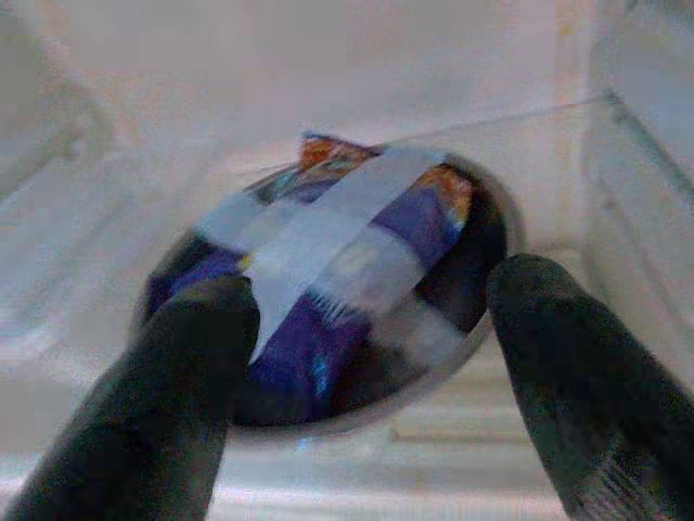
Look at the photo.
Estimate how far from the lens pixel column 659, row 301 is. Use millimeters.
198
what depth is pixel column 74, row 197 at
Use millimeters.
332
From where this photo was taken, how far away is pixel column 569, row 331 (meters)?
0.068
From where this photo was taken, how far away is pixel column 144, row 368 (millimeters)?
64
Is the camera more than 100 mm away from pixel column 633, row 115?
Yes.
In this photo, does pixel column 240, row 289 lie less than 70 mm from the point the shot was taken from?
No.
